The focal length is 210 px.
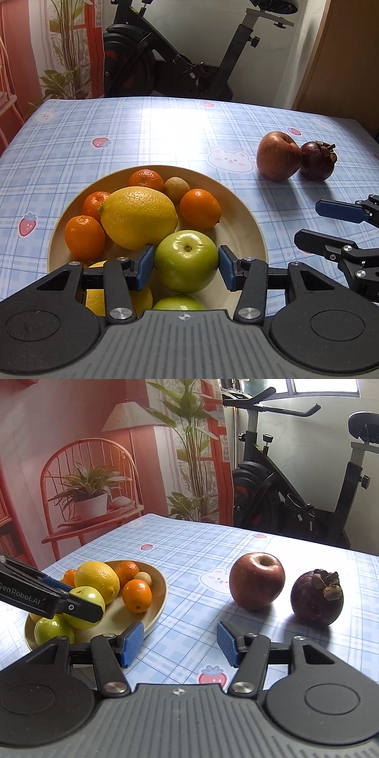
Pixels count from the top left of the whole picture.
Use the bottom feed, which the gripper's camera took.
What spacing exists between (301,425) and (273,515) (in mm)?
596

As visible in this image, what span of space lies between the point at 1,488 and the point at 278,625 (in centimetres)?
96.1

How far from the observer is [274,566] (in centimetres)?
22.1

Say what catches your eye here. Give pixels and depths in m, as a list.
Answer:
- held green apple [89,594]: 0.214 m

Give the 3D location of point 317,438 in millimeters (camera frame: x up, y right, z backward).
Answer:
(715, 715, -887)

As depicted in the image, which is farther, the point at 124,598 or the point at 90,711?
the point at 124,598

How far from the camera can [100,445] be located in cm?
71.9

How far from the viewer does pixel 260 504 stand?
43.59 inches

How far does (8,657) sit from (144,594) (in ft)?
0.709

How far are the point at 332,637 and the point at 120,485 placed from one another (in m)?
0.890

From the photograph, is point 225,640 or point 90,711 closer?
point 90,711

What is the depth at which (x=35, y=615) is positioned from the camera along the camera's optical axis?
0.207m

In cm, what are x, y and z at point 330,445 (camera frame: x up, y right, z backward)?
(65.0, 76.6, -84.4)

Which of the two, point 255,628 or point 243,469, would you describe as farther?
point 243,469

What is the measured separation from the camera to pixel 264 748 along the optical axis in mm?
33

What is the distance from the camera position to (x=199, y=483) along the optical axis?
1.016m

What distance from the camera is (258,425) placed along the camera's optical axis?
3.767ft

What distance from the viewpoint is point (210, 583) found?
0.298 m
